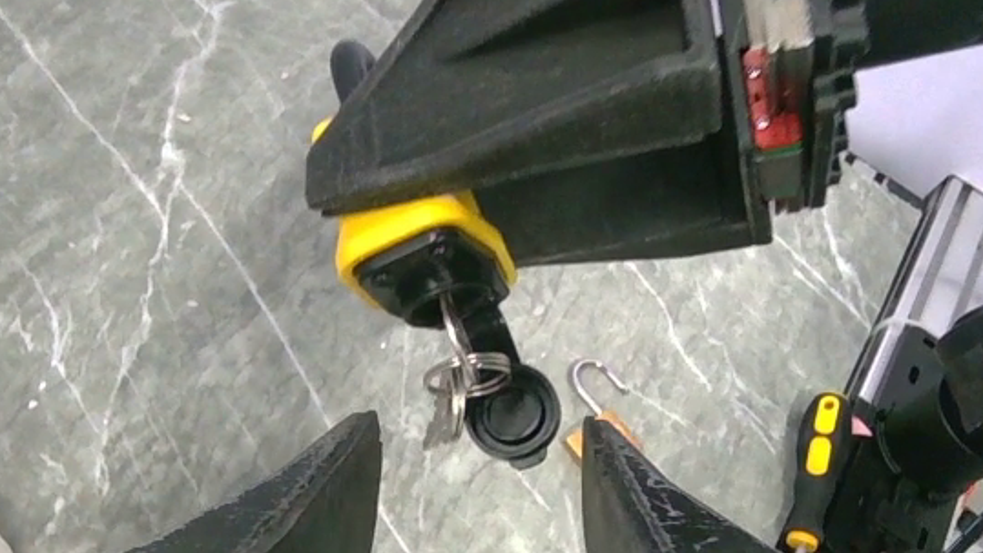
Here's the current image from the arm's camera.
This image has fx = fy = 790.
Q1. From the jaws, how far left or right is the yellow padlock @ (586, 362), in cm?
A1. right: 4.9cm

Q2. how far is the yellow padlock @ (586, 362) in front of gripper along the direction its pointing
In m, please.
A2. 0.213m

